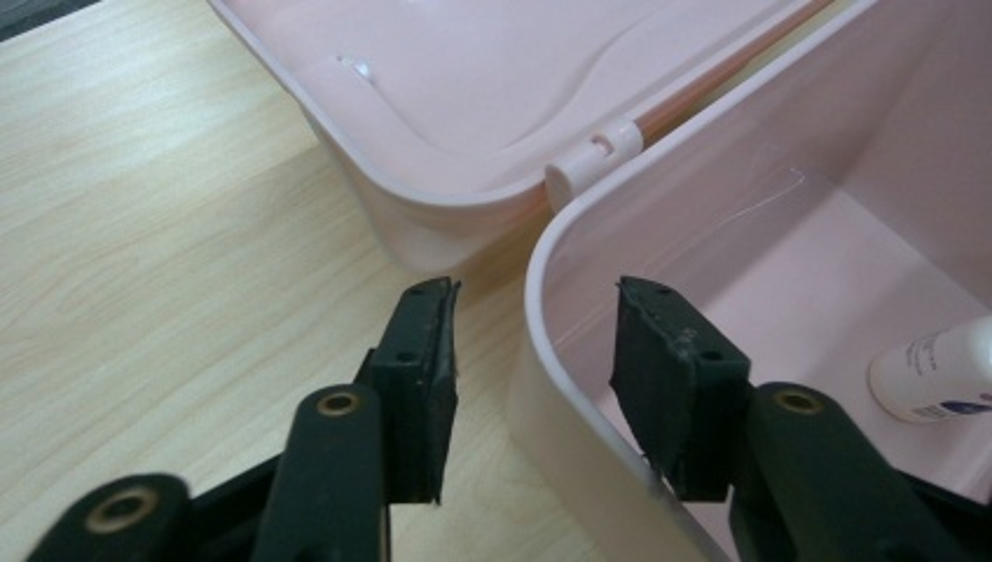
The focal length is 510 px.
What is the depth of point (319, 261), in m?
0.226
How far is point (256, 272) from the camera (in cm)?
22.3
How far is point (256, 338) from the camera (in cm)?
21.1
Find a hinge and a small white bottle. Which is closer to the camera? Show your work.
Hinge: at (597, 160), depth ≈ 9.9 cm
Small white bottle: at (937, 373), depth ≈ 18.4 cm
Compare the depths: 9.9 < 18.4
Answer: hinge
